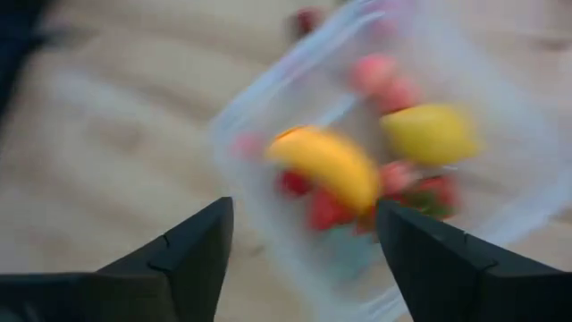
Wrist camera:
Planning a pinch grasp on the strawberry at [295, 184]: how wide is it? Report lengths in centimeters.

1.8 cm.

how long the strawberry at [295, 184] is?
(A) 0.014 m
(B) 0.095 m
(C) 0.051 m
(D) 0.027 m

D

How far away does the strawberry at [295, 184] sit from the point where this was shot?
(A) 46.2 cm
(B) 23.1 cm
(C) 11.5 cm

B

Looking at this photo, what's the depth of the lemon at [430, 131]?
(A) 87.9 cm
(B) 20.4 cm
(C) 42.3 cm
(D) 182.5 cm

B

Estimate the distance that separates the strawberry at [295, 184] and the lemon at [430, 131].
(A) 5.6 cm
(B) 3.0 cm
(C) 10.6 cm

C

